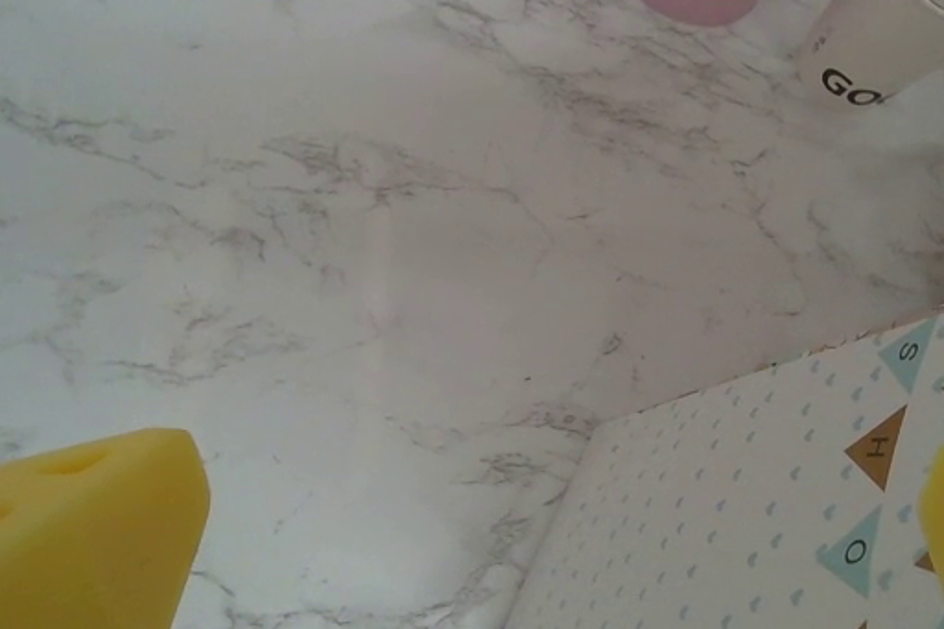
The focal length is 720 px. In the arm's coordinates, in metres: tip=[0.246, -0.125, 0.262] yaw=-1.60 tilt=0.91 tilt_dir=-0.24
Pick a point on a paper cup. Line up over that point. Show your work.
Paper cup: pixel (882, 35)
Going straight down, the gripper lands at: (421, 513)
Offset right in the image ≈ 0.222 m
Offset up in the image ≈ 0.246 m
Image right, in the arm's axes = (cos(yaw), sin(yaw)) = (cos(-1.60), sin(-1.60)) = (-0.029, -1.000)
Image up, in the arm's axes = (-sin(yaw), cos(yaw)) = (1.000, -0.029)
Move = offset right × image right + offset up × image up = 0.222 × (-0.029, -1.000) + 0.246 × (1.000, -0.029) = (0.240, -0.229) m
New position = tip + move = (0.246, -0.125) + (0.240, -0.229) = (0.486, -0.354) m
Distance to move = √(0.240² + (-0.229)²) = 0.332 m
Already lined up (within 0.02 m)? 0.332 ≥ 0.02, so no
